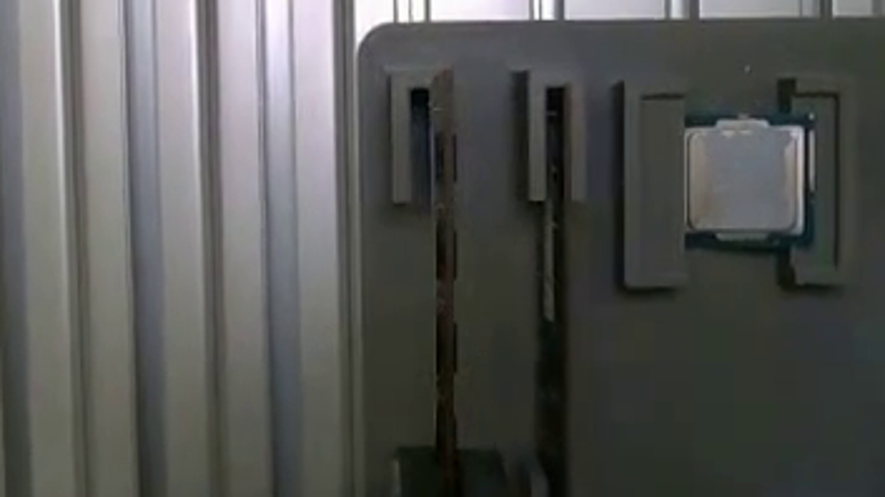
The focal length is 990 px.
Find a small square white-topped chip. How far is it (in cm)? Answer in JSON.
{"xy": [743, 161], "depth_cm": 27.3}
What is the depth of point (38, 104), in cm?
28.8
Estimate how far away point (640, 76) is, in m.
0.278
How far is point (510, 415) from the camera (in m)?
0.283
